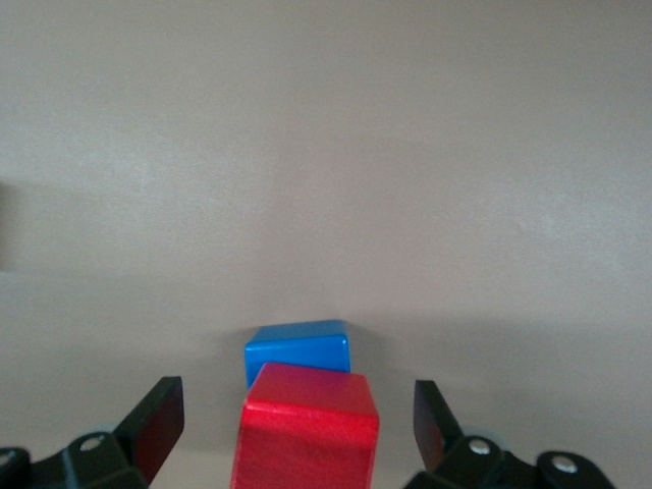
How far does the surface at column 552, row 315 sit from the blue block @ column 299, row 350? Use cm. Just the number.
15.6
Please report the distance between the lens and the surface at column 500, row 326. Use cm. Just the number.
23.4
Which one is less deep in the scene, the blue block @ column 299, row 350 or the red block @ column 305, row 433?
red block
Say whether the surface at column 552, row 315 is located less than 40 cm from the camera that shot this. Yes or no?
yes
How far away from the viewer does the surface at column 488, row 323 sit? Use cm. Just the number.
23.4
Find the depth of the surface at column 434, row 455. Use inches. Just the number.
4.7
